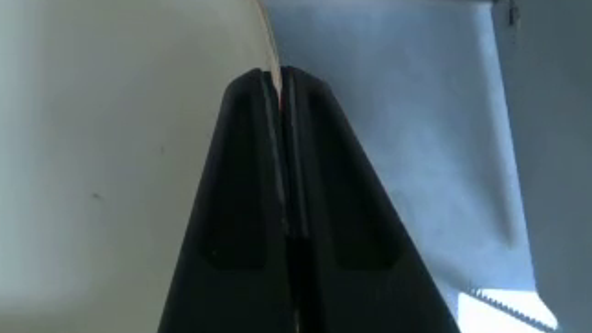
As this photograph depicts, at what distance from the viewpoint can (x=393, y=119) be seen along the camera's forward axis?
0.924 m

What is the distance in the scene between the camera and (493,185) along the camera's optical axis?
3.020ft

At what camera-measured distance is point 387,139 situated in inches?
36.71

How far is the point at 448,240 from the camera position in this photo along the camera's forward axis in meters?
0.946

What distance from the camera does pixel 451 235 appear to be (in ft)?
3.094

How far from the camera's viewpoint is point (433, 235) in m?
0.943

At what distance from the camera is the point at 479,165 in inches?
36.14

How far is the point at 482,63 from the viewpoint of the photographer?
2.903ft

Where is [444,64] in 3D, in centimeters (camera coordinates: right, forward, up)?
(21.6, 89.4, 15.0)

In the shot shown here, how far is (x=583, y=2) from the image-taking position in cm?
44.2
